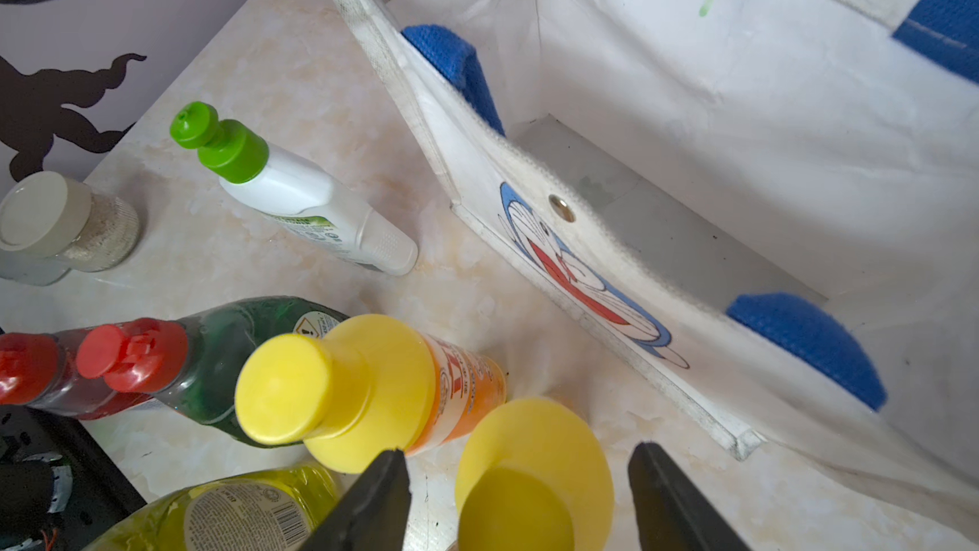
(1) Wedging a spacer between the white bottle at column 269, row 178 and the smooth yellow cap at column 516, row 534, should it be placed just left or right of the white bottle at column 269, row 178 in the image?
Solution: right
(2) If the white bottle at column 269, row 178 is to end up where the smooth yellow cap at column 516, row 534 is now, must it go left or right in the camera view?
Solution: right
